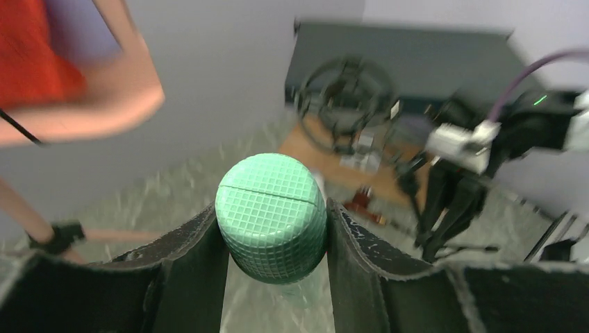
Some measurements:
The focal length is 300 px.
the spot at pixel <251, 173> distance from viewpoint: 0.11 m
depth to the spot at pixel <480, 108>: 0.40 m
distance between the spot at pixel <102, 129> and the spot at pixel <278, 65>: 0.70 m
less depth (the spot at pixel <44, 118> vs the spot at pixel <462, 103>): the spot at pixel <44, 118>
distance the spot at pixel <462, 103> to the spot at pixel <44, 118>: 0.45 m
the spot at pixel <102, 129> distance from lens: 0.18 m
